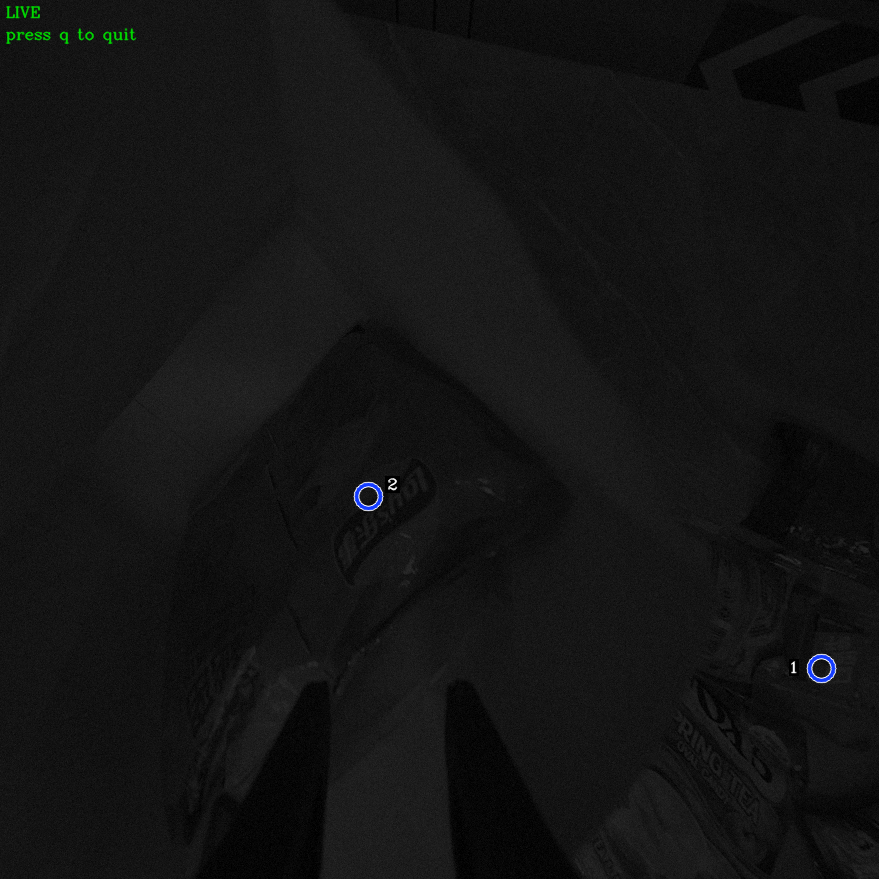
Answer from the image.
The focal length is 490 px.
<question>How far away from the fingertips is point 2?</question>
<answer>70 mm</answer>
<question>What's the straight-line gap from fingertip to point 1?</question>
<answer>348 mm</answer>
